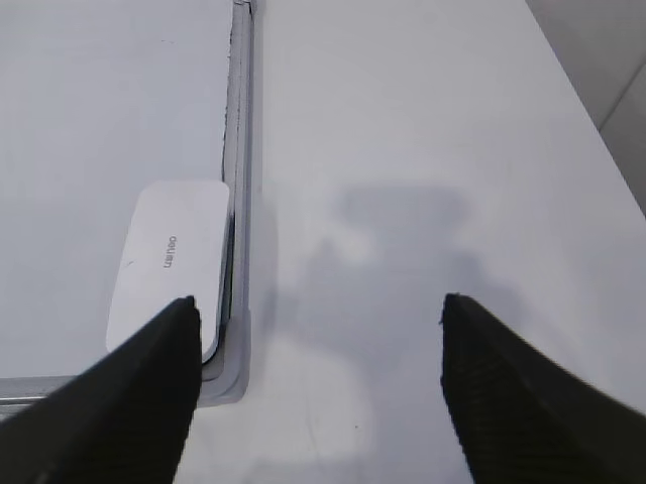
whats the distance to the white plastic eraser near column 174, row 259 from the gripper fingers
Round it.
About 0.21 m.
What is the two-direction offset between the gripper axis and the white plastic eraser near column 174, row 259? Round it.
0.09 m to the left, 0.07 m down.
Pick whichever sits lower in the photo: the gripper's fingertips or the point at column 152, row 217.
The gripper's fingertips.
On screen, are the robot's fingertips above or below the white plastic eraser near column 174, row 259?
Below.
